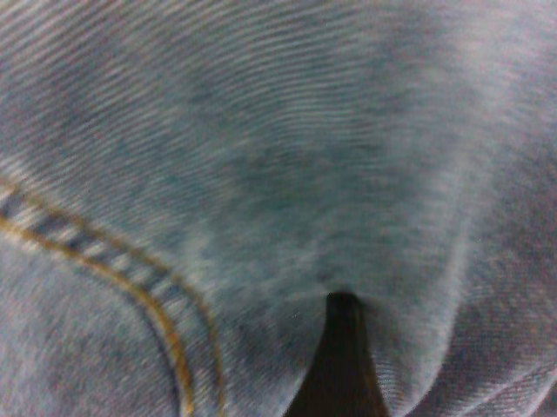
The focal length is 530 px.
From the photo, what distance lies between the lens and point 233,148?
10.9 centimetres

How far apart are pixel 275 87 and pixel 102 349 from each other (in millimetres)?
67

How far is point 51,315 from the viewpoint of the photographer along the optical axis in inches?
4.41

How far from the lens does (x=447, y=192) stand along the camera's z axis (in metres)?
0.115

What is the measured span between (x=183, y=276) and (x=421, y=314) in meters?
0.054

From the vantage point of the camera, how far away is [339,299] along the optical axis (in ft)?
0.391

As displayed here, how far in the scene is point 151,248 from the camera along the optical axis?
11.5 centimetres

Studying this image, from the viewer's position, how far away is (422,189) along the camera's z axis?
11.4 cm

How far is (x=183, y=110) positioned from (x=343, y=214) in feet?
0.130

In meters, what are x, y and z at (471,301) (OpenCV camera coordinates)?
(0.042, 0.020, 0.122)

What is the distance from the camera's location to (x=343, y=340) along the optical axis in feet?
0.333

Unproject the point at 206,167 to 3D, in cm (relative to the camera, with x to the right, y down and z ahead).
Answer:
(-1.6, -1.0, 11.0)

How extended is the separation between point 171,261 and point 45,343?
3.1 cm

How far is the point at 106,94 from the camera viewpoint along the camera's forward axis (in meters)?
0.102

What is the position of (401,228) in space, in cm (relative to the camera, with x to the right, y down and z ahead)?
(2.5, 0.3, 11.6)

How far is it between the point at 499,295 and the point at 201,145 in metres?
0.073

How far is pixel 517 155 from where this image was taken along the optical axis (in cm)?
11.2

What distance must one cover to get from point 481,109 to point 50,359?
0.104 meters
